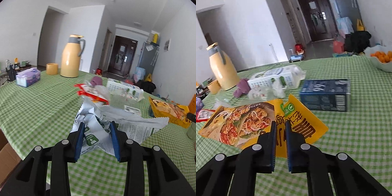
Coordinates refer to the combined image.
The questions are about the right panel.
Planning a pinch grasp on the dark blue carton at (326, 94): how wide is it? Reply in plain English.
About 83 millimetres.

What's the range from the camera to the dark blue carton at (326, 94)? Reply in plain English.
Roughly 270 millimetres.

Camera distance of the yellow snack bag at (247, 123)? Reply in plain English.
Close to 146 millimetres.

